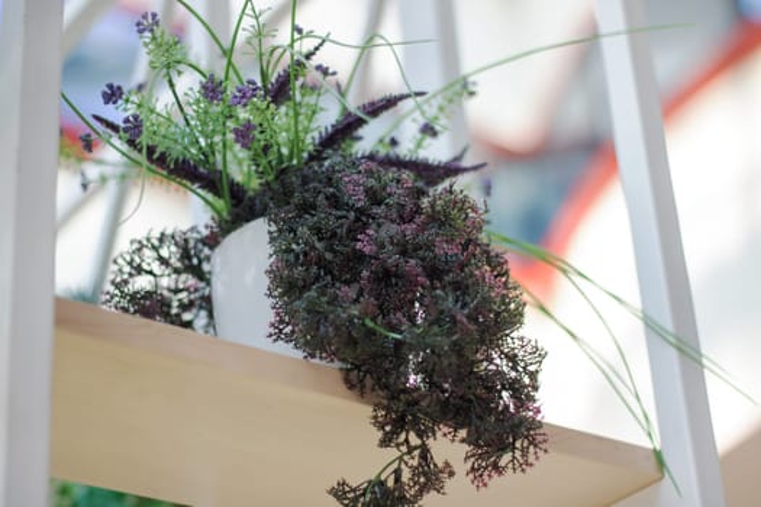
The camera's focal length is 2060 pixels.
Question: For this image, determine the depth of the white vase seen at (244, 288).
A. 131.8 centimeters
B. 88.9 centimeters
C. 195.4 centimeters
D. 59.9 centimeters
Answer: C. 195.4 centimeters

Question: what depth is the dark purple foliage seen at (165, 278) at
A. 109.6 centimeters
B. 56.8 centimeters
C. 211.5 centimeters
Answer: C. 211.5 centimeters

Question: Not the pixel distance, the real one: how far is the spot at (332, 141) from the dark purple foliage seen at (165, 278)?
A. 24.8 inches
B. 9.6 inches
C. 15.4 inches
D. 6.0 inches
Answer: B. 9.6 inches

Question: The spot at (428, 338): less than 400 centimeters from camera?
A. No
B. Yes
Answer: B. Yes

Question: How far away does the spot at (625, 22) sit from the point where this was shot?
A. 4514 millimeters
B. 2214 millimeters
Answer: B. 2214 millimeters

